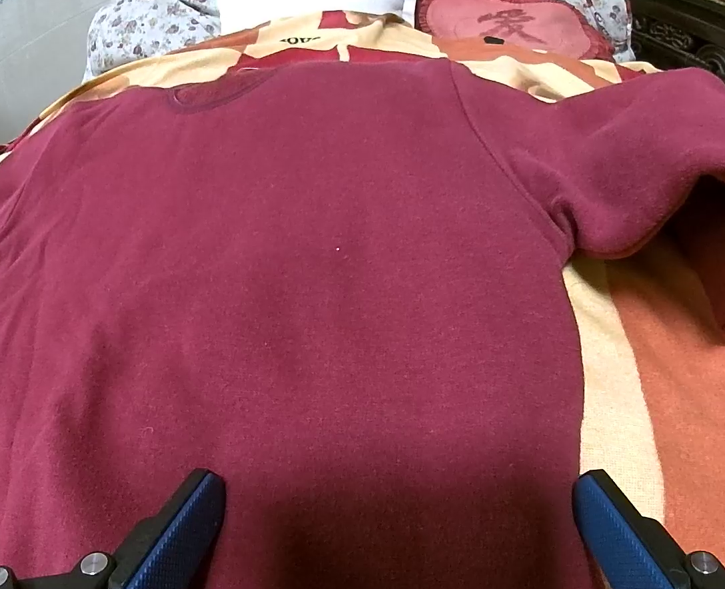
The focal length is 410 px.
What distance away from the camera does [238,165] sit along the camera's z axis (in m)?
0.188

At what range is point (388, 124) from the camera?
197 millimetres

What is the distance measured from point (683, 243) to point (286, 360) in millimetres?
196

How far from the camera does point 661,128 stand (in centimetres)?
13.1

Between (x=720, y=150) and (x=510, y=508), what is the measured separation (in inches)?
5.70

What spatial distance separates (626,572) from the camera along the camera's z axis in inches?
2.36

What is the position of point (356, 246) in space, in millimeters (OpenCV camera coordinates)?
(-2, -18, 152)

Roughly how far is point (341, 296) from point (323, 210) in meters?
0.044

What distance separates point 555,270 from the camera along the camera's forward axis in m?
0.142

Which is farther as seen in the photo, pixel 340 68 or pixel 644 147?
pixel 340 68

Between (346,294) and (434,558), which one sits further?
(346,294)

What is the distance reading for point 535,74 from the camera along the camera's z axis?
0.371 metres

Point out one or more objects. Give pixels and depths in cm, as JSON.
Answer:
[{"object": "red cushion", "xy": [498, 25], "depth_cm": 64.9}, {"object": "maroon sweatshirt", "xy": [290, 258], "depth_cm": 15.2}]

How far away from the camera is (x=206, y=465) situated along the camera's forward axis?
10.4cm

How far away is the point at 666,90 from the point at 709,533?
0.202 m

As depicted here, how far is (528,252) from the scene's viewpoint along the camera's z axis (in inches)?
5.80

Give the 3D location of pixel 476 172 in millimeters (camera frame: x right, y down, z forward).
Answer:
(50, -56, 176)

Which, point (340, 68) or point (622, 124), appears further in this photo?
point (340, 68)
